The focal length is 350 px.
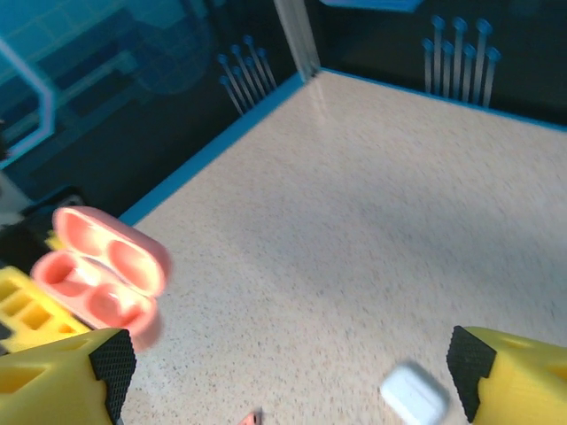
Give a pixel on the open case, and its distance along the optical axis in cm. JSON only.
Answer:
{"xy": [102, 274], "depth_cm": 14.9}

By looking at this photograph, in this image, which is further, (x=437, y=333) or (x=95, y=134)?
(x=95, y=134)

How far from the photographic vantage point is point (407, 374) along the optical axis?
0.353m

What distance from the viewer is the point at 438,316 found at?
1.300 ft

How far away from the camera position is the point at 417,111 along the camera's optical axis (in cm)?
62.1

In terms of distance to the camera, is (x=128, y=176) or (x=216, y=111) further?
(x=216, y=111)

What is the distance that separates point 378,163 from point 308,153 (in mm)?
136

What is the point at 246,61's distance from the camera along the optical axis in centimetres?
76.9

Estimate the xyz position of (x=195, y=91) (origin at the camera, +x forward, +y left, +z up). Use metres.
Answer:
(0.727, 0.188, 0.262)

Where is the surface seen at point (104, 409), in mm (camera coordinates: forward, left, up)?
(81, 42, -45)

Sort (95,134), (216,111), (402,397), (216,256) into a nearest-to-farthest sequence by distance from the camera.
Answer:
1. (402,397)
2. (216,256)
3. (95,134)
4. (216,111)

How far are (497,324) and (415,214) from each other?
6.87 inches

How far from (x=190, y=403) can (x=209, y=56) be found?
2.075 feet

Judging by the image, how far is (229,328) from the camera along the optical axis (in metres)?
0.473

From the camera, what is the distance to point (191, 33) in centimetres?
67.0

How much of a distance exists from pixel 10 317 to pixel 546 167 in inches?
22.95

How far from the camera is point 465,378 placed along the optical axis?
0.085 meters

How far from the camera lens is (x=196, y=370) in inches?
17.77
